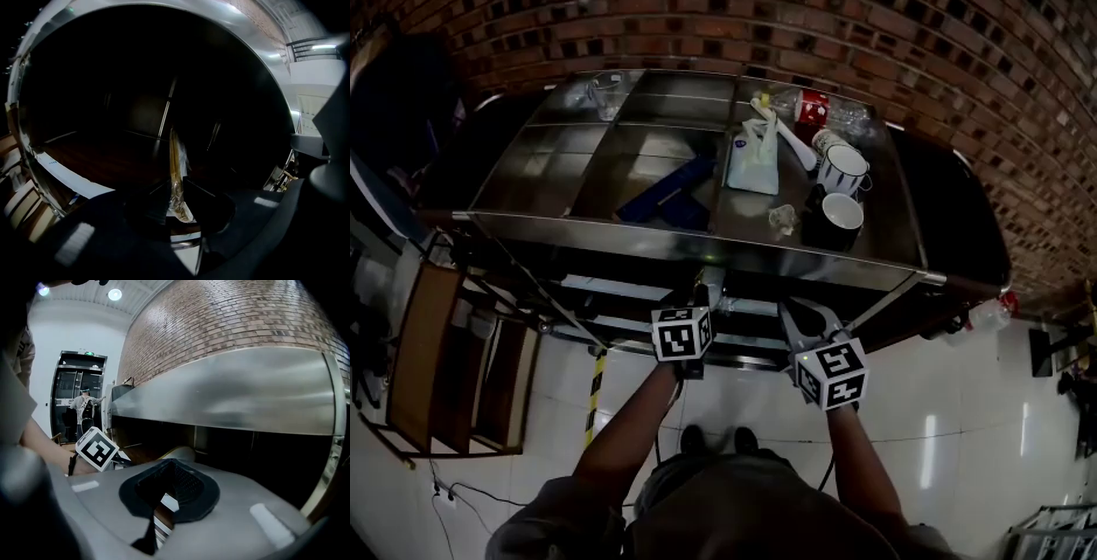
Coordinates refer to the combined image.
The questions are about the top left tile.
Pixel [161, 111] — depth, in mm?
That's 450 mm.
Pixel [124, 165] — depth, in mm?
That's 197 mm.
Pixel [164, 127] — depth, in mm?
That's 474 mm.
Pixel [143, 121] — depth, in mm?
That's 450 mm.
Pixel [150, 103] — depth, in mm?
That's 430 mm.
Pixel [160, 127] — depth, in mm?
That's 472 mm.
